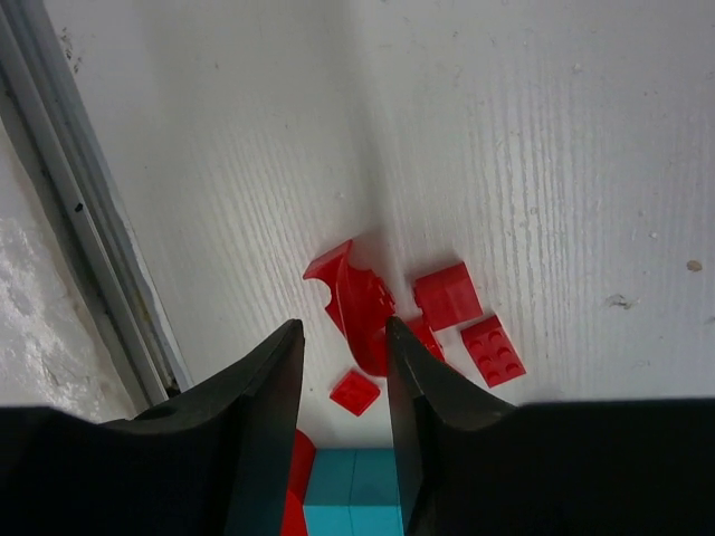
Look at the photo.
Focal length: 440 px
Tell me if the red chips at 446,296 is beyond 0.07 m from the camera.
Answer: Yes.
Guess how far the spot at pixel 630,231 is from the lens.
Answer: I'd estimate 0.155 m.
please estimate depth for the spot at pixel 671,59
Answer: 0.135 m or so.
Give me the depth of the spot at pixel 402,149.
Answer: About 0.153 m.
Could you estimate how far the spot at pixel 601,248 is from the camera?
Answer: 0.159 m.
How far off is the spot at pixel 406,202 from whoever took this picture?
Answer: Estimated at 0.159 m.
